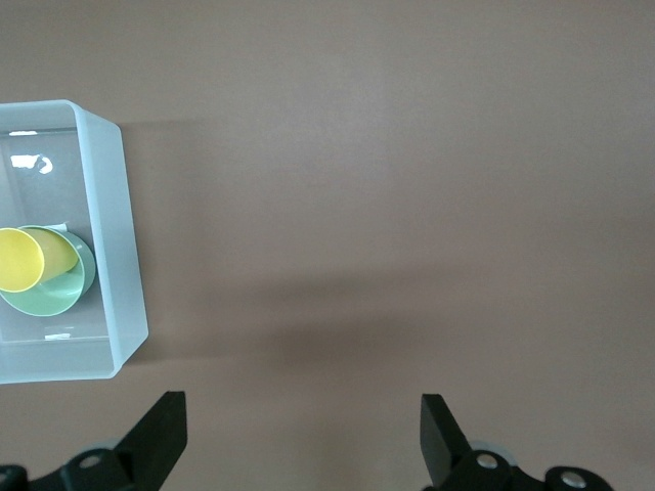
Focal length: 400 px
What's the range from the camera to point [167, 166]? [cm]
~52.8 cm
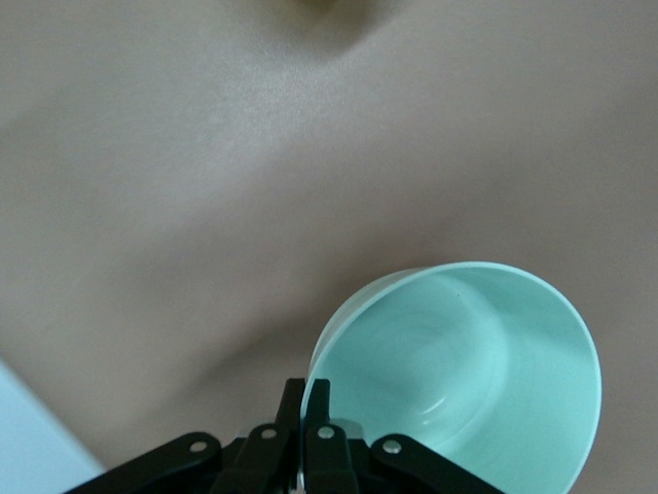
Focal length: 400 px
What's the range from the camera to point [505, 178]? [cm]
~20.5 cm
